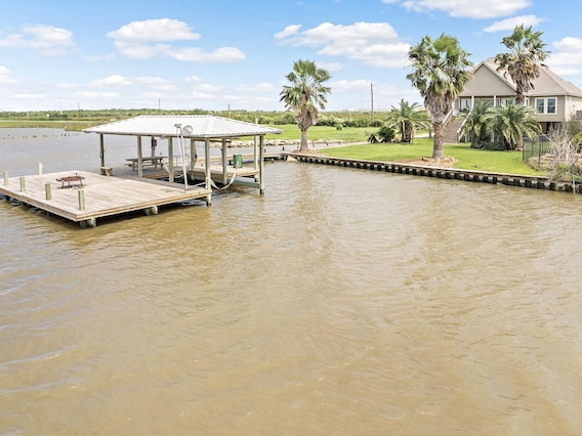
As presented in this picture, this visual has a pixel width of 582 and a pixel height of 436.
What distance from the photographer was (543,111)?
1670 inches

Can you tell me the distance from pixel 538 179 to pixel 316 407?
21794 millimetres

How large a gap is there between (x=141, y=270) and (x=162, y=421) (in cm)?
647

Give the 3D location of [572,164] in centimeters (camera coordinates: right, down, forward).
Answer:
(1372, -263, 2451)

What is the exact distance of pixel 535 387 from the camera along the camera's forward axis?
7429mm

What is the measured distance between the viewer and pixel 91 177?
24.3 meters

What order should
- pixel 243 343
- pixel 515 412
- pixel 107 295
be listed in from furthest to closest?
pixel 107 295 → pixel 243 343 → pixel 515 412

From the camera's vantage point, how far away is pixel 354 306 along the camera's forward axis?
10.3 m

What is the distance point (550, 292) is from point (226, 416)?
813 centimetres

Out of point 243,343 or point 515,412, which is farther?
point 243,343

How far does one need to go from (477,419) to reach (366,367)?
184 cm

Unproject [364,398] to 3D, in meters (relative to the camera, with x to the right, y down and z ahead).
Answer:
(1.04, 2.57, 7.10)

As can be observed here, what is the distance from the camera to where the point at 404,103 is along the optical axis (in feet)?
147

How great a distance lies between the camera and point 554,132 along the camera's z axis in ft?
91.1

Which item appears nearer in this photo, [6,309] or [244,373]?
[244,373]

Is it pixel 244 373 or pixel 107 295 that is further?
pixel 107 295

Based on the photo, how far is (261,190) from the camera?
78.7 ft

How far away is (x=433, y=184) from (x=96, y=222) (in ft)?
57.1

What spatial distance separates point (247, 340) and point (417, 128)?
40.6 m

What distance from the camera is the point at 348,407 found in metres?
6.87

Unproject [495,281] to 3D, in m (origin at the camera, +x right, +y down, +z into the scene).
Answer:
(4.84, 1.52, 11.87)

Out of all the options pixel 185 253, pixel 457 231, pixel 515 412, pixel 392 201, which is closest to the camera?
pixel 515 412

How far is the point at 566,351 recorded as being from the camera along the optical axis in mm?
8509
